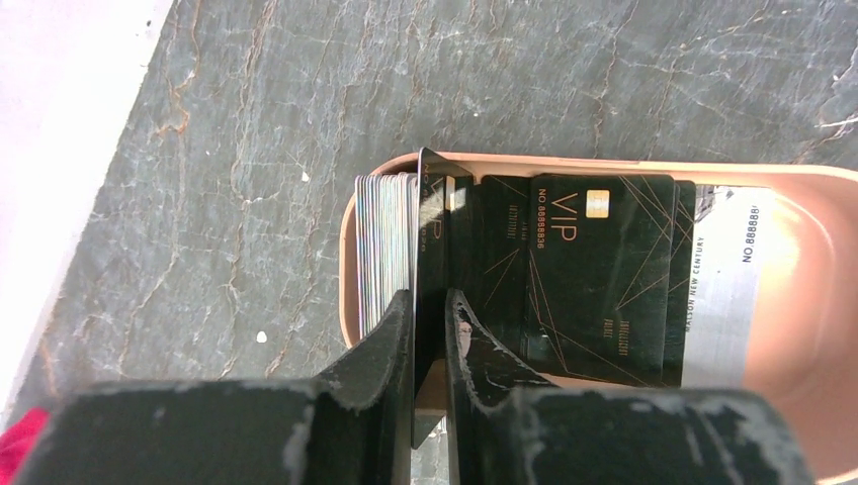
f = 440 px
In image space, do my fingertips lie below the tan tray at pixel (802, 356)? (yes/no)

no

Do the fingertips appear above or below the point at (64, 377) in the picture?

above

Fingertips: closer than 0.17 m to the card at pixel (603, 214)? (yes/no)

yes

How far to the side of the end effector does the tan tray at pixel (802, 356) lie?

right 13.9 cm

